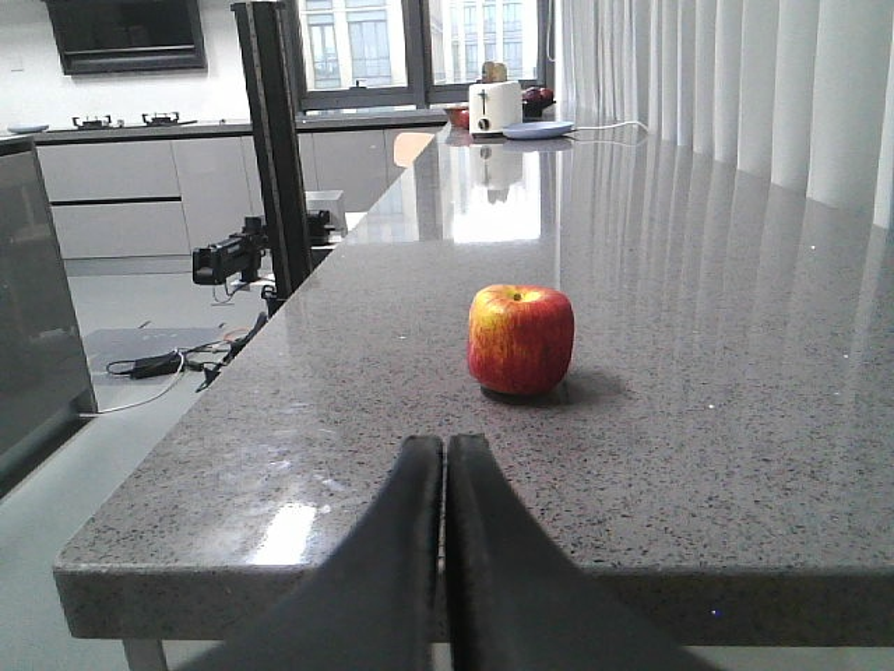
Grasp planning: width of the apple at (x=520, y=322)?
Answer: The true width of the apple at (x=520, y=322) is 2.5 inches.
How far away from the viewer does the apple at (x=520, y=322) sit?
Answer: The z-distance from the camera to the apple at (x=520, y=322) is 16.3 inches.
